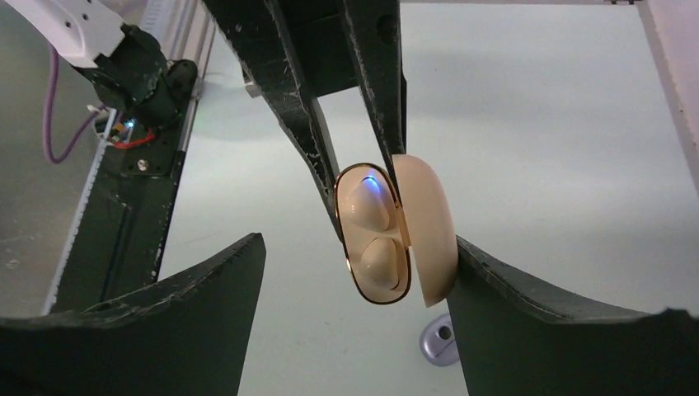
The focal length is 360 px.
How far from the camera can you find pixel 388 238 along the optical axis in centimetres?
12.3

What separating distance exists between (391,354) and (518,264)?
0.629ft

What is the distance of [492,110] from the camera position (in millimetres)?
522

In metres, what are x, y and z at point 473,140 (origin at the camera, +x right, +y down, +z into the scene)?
(0.173, -0.084, 0.505)

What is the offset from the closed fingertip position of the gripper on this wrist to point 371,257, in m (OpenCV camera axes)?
(0.007, 0.003, -0.028)

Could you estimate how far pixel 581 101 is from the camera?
52.5 centimetres

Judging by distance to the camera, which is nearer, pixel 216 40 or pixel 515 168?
pixel 515 168

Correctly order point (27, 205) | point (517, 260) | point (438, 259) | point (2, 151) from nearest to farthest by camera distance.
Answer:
point (438, 259) → point (517, 260) → point (27, 205) → point (2, 151)

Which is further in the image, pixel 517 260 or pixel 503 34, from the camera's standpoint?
pixel 503 34

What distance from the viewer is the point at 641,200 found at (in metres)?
0.468

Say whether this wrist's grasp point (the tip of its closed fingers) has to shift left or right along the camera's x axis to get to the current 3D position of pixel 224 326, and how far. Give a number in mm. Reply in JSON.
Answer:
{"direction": "left", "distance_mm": 36}

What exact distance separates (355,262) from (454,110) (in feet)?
1.480

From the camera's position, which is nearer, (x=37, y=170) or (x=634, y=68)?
(x=37, y=170)

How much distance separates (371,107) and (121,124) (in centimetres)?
53.2

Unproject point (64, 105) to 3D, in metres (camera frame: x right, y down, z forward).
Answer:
(-0.446, -0.146, 0.543)

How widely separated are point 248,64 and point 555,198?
0.469 metres

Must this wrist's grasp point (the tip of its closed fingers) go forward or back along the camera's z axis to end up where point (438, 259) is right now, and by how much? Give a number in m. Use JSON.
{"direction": "back", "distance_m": 0.038}

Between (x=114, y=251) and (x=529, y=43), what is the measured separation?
68.4 cm

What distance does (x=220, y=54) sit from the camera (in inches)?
22.57

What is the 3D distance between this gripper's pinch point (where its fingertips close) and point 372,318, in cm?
30.3

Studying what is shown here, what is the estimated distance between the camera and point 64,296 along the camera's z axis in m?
0.438

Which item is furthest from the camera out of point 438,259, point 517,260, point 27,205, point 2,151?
point 2,151

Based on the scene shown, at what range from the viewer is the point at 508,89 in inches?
21.06

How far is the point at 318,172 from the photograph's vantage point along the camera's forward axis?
0.138 meters

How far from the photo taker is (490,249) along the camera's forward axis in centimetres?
45.0

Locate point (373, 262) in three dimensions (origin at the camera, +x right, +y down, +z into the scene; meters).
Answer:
(0.007, 0.022, 0.121)

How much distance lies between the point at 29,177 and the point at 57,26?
0.269 metres
